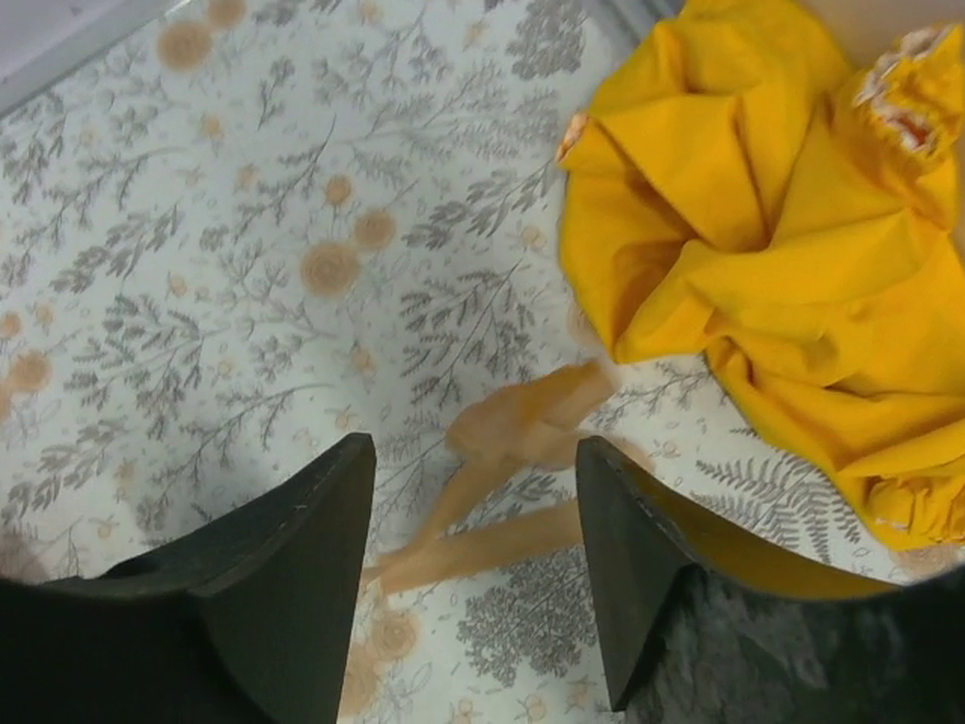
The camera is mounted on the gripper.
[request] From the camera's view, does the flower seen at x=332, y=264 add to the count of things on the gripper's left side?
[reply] yes
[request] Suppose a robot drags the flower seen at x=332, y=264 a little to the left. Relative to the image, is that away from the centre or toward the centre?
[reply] away from the centre
